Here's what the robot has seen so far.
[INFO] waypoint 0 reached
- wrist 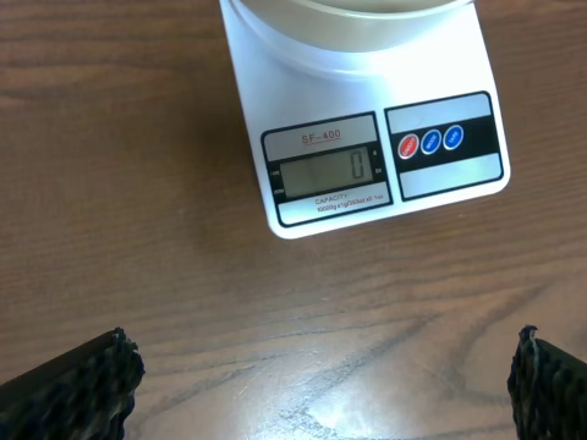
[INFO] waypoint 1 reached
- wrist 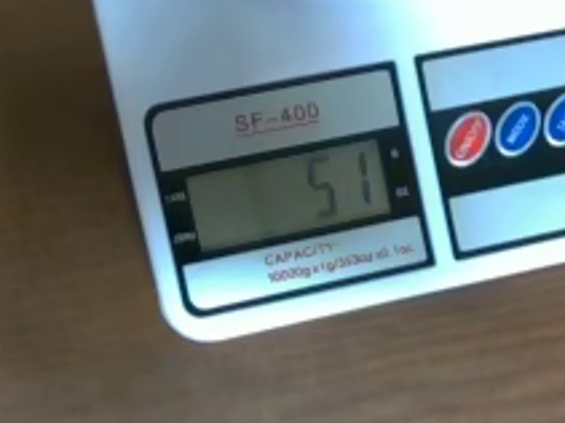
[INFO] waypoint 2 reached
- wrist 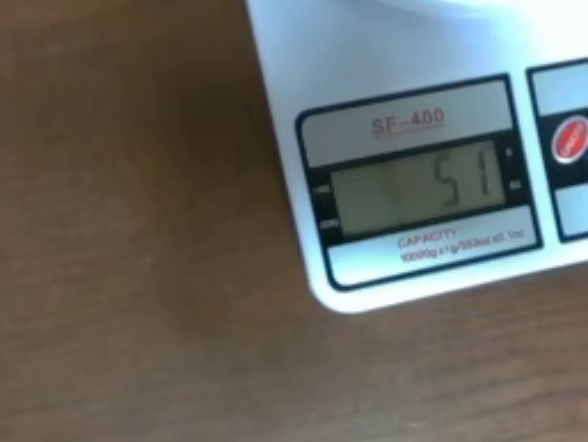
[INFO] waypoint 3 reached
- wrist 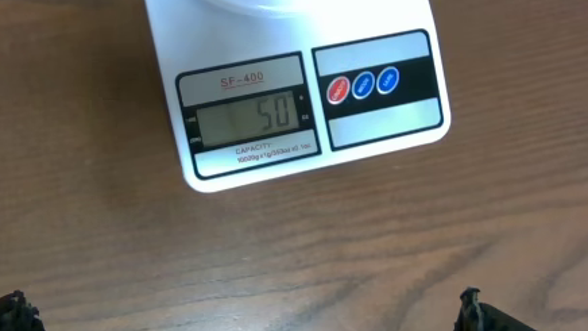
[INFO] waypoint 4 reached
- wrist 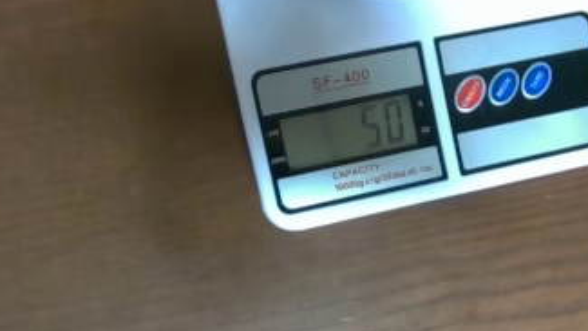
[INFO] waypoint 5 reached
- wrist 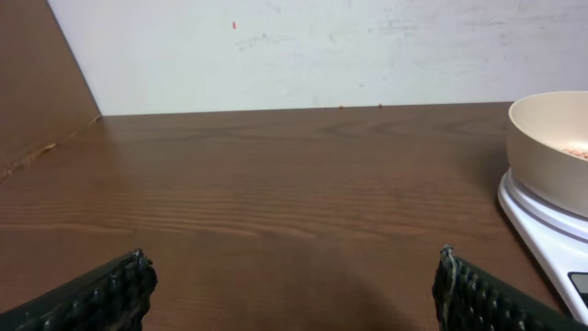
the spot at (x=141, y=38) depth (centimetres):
57.4
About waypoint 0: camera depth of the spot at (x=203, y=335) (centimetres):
23.4
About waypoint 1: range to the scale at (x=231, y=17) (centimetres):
23.0
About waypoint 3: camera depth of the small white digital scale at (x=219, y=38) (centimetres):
22.1
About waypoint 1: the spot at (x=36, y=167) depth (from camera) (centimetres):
24.1
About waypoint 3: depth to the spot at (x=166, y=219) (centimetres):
22.9
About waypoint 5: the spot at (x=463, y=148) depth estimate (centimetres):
43.4
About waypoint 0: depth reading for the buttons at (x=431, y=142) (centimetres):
22.8
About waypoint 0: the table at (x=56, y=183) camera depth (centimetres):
23.9
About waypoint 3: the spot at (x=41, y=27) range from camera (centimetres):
22.5
